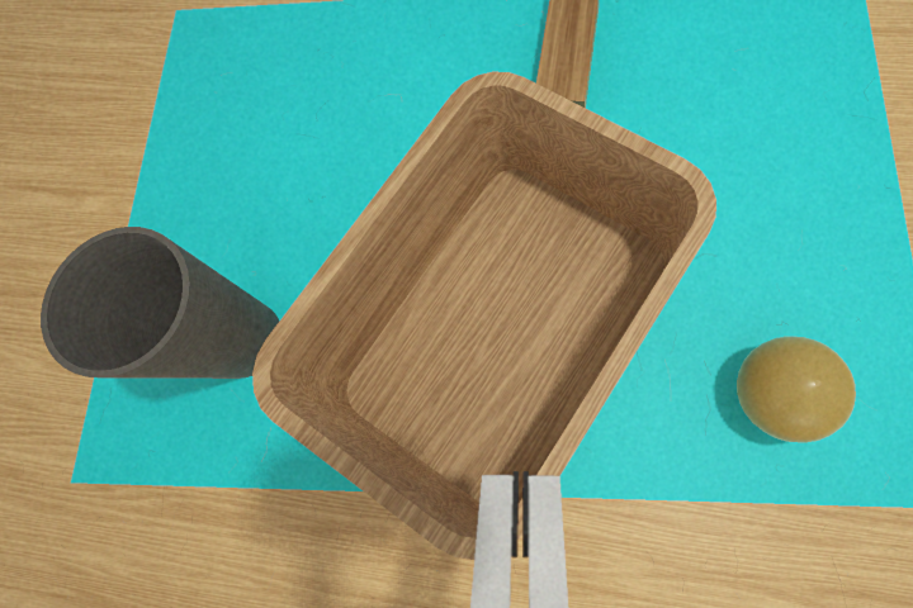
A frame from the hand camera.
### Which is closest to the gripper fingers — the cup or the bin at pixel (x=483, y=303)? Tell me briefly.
The bin is the closer one.

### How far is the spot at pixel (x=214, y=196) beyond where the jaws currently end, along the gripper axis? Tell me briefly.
23.2 cm from the fingertips.

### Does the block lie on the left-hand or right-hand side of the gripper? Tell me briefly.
That's right.

